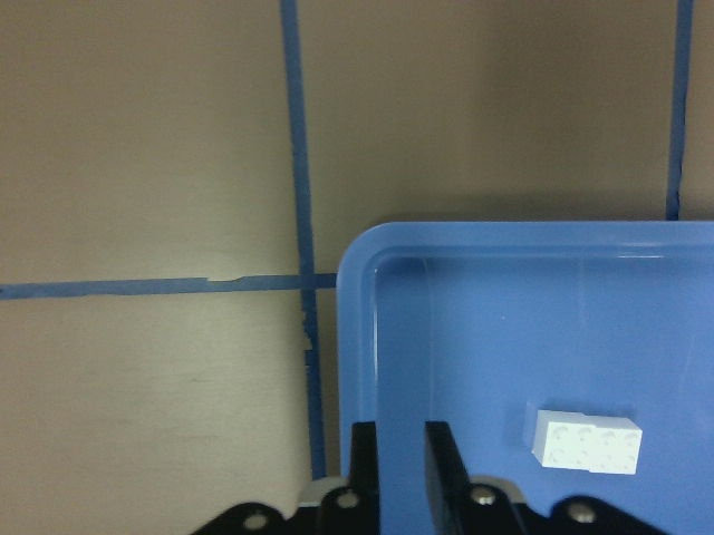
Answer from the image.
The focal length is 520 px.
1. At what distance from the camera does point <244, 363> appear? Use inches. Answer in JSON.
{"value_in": 13.6}
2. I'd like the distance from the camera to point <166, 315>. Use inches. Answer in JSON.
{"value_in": 13.3}
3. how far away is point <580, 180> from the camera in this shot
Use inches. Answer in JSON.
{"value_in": 13.1}
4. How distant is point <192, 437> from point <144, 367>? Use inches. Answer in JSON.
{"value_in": 2.3}
